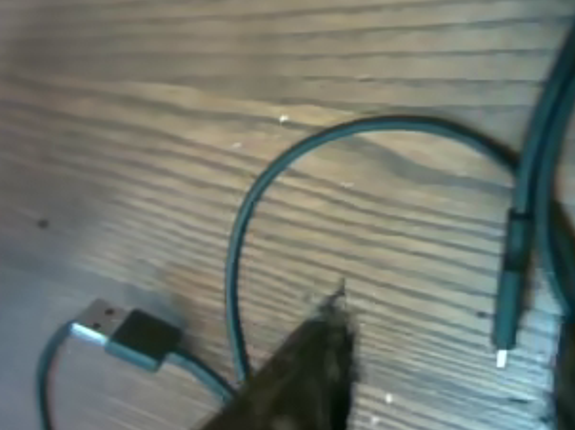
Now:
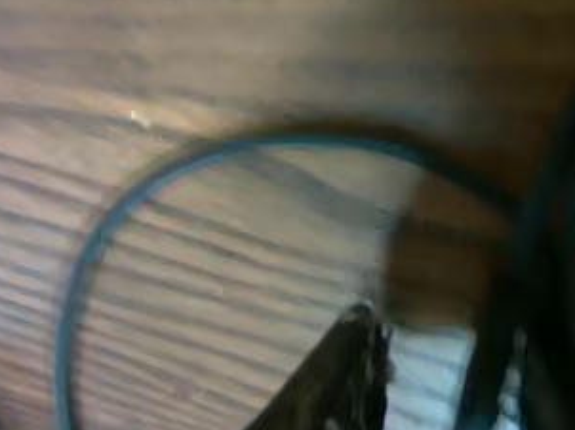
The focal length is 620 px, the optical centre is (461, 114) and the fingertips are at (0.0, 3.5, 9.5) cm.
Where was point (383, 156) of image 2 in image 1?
[433, 137]
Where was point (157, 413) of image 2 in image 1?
[290, 313]
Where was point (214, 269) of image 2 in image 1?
[329, 212]
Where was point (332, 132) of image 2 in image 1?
[401, 122]
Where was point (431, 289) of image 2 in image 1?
[470, 220]
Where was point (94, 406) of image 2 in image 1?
[249, 309]
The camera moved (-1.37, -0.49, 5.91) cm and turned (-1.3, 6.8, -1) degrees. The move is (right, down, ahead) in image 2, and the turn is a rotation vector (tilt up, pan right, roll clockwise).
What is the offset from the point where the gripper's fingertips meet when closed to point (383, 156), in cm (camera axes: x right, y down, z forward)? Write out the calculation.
Match in image 1: (433, 137)
Lens distortion: small
With the camera's turn undone = (433, 137) rotated by (1.3, -6.8, 1) degrees = (358, 122)
Disparity in y = 122 − 156 = -34 px
Pixels from centre = 122 − 114 = 8 px
Depth = (focal length × move down − pixels from centre × move ahead) / disparity = (620 × (-0.49) − 8 × 5.91) / (-34) = (-303.8 − 47.28) / (-34) = -351.08 / (-34) = 10.3 cm
Right of the camera = (x − centre x) × depth / focal length = (383 − 461) × 10.3 / 620 = -1.3 cm
Down from the camera = (y − centre y) × depth / focal length = (156 − 114) × 10.3 / 620 = 0.7 cm
From the fingertips = (right, down, depth) − fingertips = (-1.3, 0.7, 10.3) − (0.0, 3.5, 9.5) = (-1.3, -2.8, 0.8) cm
Between the fingers? no
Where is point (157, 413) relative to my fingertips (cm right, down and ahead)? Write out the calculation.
Match in image 1: (290, 313)
Lens distortion: small
With the camera's turn undone = (290, 313) rotated by (1.3, -6.8, 1) degrees = (206, 302)
Disparity in y = 302 − 413 = -111 px
Pixels from centre = 302 − 114 = 188 px
Depth = (focal length × move down − pixels from centre × move ahead) / disparity = (620 × (-0.49) − 188 × 5.91) / (-111) = (-303.8 − 1111.08) / (-111) = -1414.88 / (-111) = 12.7 cm
Right of the camera = (x − centre x) × depth / focal length = (157 − 461) × 12.7 / 620 = -6.2 cm
Down from the camera = (y − centre y) × depth / focal length = (413 − 114) × 12.7 / 620 = 6.1 cm
From the fingertips = (right, down, depth) − fingertips = (-6.2, 6.1, 12.7) − (0.0, 3.5, 9.5) = (-6.2, 2.6, 3.2) cm
Between the fingers? no
